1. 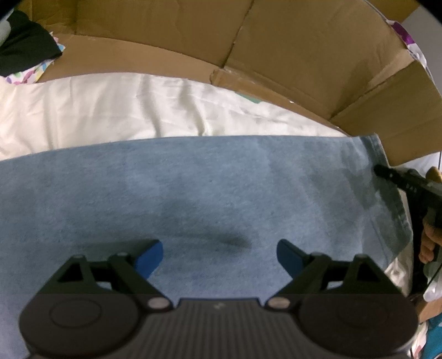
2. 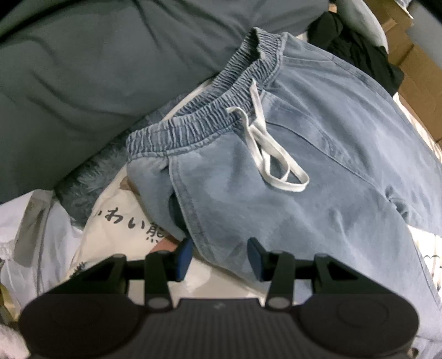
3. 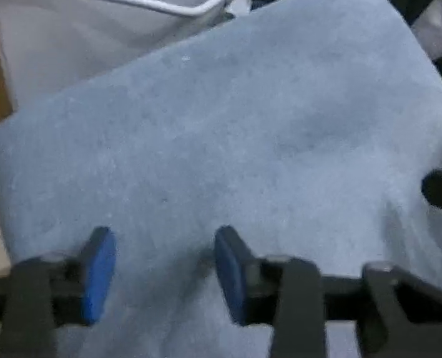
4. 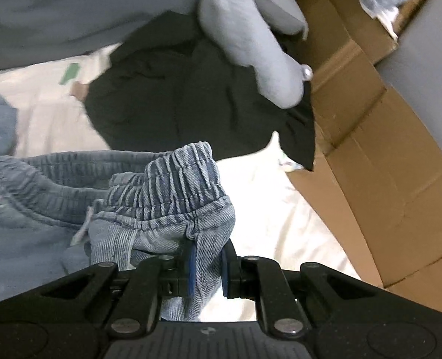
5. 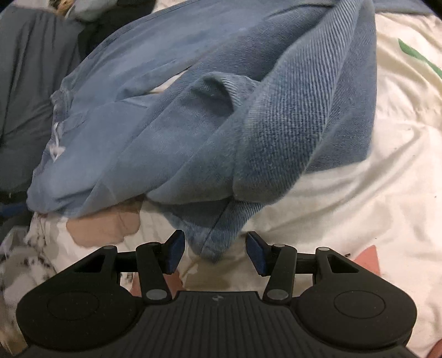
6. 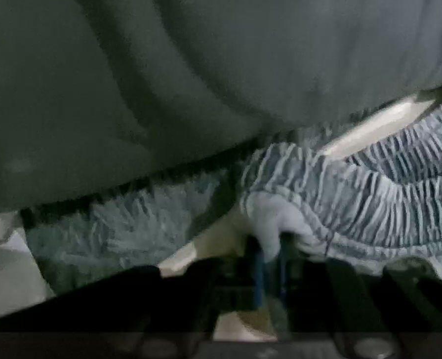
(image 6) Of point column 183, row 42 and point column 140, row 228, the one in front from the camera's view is point column 183, row 42.
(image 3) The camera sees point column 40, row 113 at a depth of 6 inches.
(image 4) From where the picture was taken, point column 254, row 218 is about 15 inches away.
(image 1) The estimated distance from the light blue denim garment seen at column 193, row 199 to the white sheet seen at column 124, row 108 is 5 inches.
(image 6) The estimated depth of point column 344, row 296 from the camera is 3 inches.
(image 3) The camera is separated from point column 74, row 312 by 4 inches.
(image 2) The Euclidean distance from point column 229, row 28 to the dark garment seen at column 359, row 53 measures 12 inches.
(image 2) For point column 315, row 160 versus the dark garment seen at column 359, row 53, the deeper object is the dark garment seen at column 359, row 53.
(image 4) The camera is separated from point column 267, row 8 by 18 inches.
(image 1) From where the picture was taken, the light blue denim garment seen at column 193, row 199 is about 7 inches away.
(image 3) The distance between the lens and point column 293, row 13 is 7 inches.
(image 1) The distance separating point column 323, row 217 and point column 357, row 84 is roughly 8 inches.
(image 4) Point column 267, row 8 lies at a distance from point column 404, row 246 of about 19 inches.
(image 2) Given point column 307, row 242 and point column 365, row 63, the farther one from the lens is point column 365, row 63.
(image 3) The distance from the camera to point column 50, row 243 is 6 inches.
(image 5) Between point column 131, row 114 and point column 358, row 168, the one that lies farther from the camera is point column 131, row 114.
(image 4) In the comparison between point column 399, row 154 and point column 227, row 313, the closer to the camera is point column 227, row 313.
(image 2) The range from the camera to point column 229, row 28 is 8 inches.
